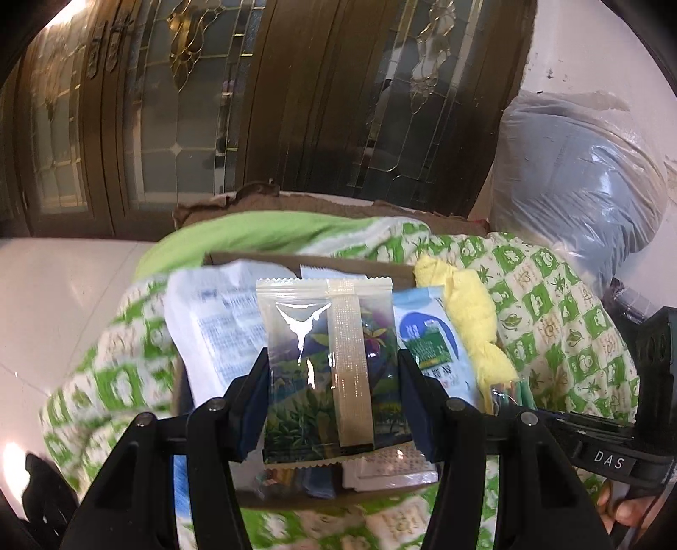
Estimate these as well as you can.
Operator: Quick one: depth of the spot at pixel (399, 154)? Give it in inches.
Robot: 35.1
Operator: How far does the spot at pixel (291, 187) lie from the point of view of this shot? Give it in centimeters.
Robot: 91.3
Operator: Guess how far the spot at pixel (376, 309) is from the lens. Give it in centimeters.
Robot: 12.1
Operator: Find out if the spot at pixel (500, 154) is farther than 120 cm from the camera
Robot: No.
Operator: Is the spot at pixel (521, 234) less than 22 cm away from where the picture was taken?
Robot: No.
